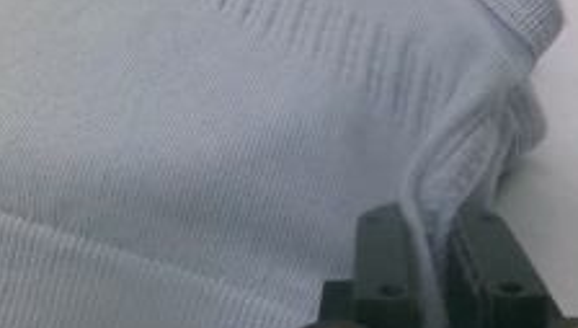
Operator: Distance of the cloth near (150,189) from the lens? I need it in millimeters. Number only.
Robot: 98
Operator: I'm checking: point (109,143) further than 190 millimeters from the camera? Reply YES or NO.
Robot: NO
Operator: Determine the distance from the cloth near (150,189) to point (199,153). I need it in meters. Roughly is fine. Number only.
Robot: 0.01
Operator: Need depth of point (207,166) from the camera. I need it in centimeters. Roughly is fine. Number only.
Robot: 10
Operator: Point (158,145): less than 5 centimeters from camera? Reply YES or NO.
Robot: NO
